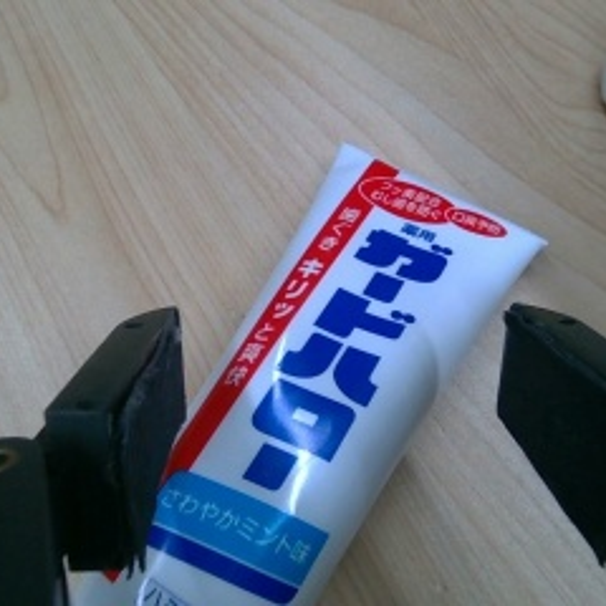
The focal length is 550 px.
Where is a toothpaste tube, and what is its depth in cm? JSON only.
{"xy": [402, 261], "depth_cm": 13.1}
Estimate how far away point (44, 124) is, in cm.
17.0
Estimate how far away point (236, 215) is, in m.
0.159
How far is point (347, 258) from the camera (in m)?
0.128
